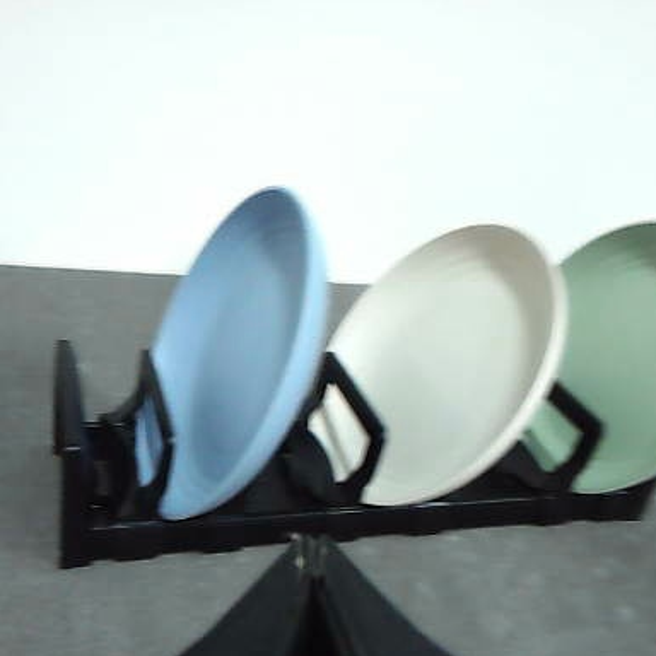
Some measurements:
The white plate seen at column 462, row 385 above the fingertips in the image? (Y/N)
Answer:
Y.
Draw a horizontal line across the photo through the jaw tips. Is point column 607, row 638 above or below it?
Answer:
In the photo, point column 607, row 638 is below the jaw tips.
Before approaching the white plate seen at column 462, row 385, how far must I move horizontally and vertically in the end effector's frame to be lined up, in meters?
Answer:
The gripper should go 0.098 meters right and 0.092 meters down.
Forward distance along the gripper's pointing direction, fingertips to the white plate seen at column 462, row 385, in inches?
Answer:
Roughly 14.3 inches.
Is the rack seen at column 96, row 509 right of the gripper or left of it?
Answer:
It's left for the rack seen at column 96, row 509.
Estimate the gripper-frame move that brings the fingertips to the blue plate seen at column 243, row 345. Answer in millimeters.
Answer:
In the end effector's own frame, reaching the blue plate seen at column 243, row 345 takes a move of 42 millimeters left, 60 millimeters down and 343 millimeters forward.
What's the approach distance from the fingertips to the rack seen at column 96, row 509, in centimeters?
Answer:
About 27.7 centimeters, forward only.
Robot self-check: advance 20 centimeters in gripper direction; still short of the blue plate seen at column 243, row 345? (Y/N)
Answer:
Y
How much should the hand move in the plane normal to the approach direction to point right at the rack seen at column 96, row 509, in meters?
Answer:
To center the rack seen at column 96, row 509 on the tool axis, the gripper moves 0.122 meters left and 0.138 meters down.
